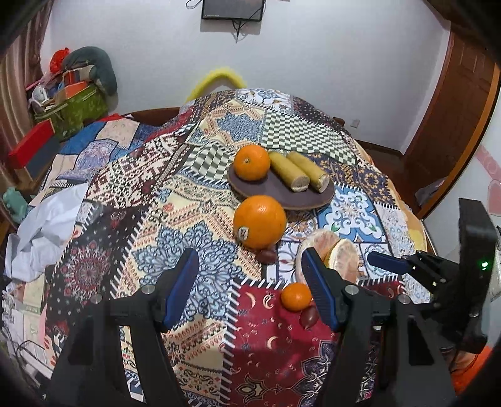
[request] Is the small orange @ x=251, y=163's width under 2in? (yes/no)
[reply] No
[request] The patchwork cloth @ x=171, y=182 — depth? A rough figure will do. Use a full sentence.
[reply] The distance between the lens and the patchwork cloth @ x=171, y=182 is 11in.
